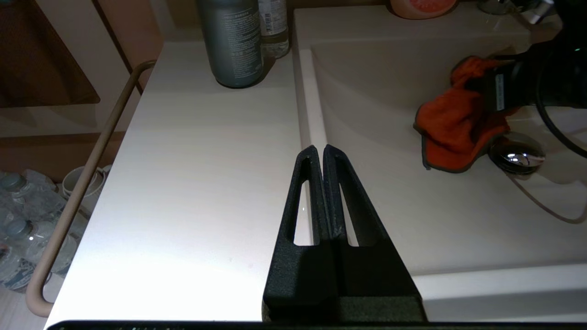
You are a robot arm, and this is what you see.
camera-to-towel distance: 42cm
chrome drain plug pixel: column 517, row 156
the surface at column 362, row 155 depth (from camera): 45cm
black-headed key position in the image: no black-headed key visible
